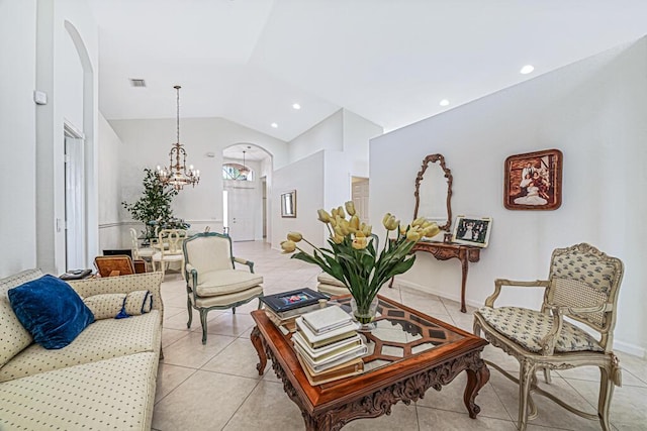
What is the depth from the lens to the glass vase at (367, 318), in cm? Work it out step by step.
Edge pixels: (375, 297), (374, 329)
Actual span across the line of sight ≈ 18.9 cm
Apparent span = sqrt((375 - 374)^2 + (329 - 297)^2) = 32 px
Focal length ≈ 280 px
Distance = focal length * actual span / apparent span = 280 * 18.9 / 32 = 165.4 cm
